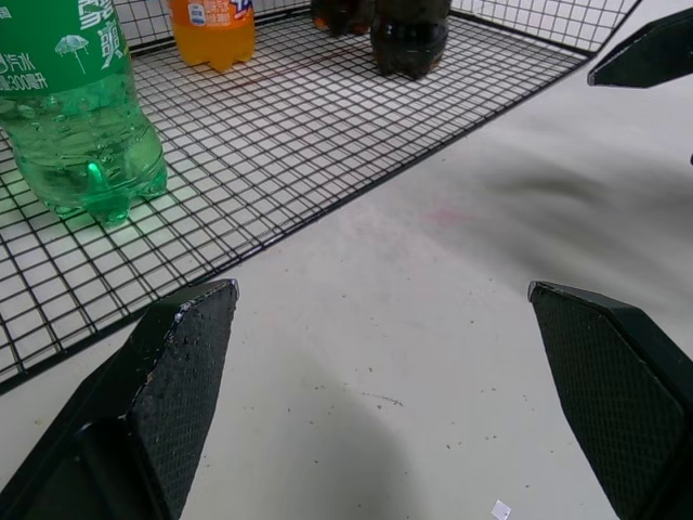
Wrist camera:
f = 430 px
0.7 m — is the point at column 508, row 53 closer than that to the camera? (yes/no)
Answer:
yes
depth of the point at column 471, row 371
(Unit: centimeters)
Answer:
15.2 cm
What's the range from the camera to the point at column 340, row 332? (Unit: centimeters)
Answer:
16.3 cm
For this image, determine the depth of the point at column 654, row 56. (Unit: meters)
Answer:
0.185 m
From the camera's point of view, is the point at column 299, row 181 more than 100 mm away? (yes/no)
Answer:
yes
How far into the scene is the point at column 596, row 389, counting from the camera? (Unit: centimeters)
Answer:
7.7 cm
